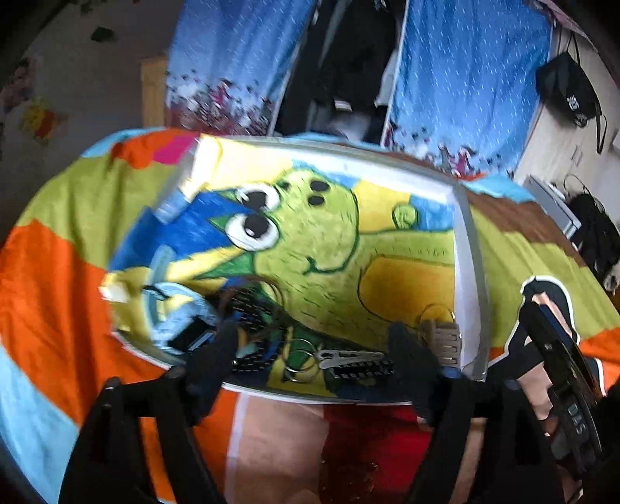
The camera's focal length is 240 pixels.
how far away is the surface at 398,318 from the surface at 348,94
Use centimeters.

95.1

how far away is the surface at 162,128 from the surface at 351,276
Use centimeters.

63.1

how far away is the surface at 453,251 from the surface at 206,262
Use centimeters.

27.3

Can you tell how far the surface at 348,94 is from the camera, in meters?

0.801

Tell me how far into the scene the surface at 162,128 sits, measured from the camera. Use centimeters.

47.6

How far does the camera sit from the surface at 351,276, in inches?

8.9

